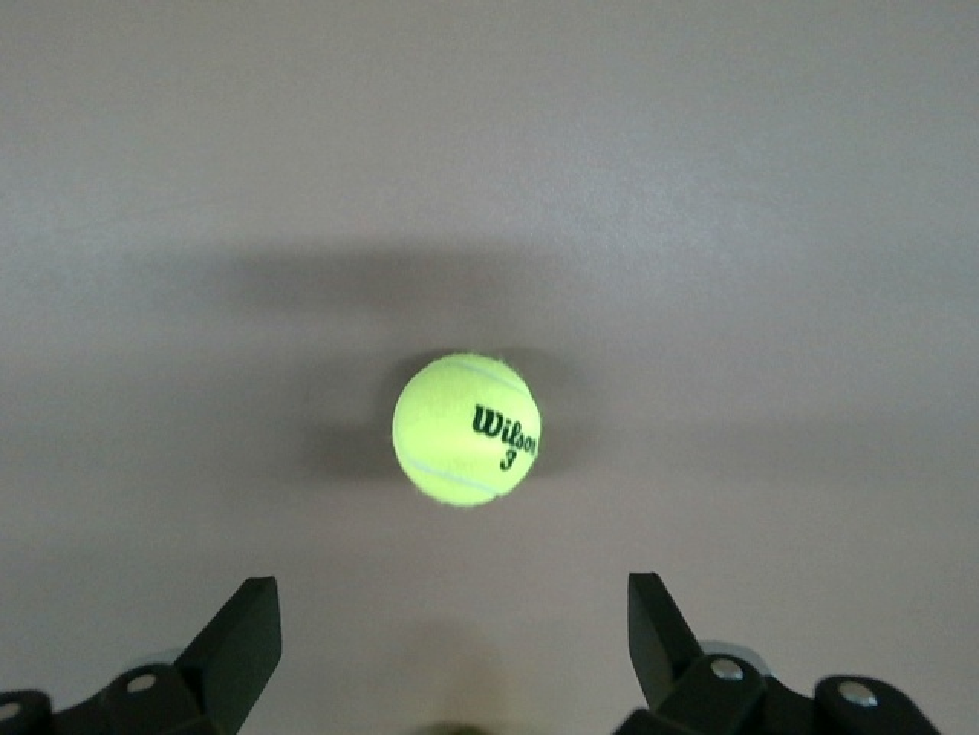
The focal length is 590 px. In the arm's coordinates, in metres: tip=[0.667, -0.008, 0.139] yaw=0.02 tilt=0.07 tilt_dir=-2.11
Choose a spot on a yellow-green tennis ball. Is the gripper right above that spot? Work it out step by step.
Yellow-green tennis ball: at (467, 417)
Where the gripper would land: (473, 475)
Offset right in the image ≈ -0.002 m
Offset up in the image ≈ 0.025 m
Image right, in the arm's axes = (cos(yaw), sin(yaw)) = (cos(0.02), sin(0.02)) = (1.000, 0.020)
Image up, in the arm's axes = (-sin(yaw), cos(yaw)) = (-0.020, 1.000)
Move = offset right · image right + offset up · image up = -0.002 · (1.000, 0.020) + 0.025 · (-0.020, 1.000) = (-0.003, 0.025) m
New position = tip + move = (0.667, -0.008) + (-0.003, 0.025) = (0.664, 0.017) m
Distance to move = √((-0.003)² + 0.025²) = 0.025 m
Lined up (within 0.02 m)? 0.025 ≥ 0.02, so no
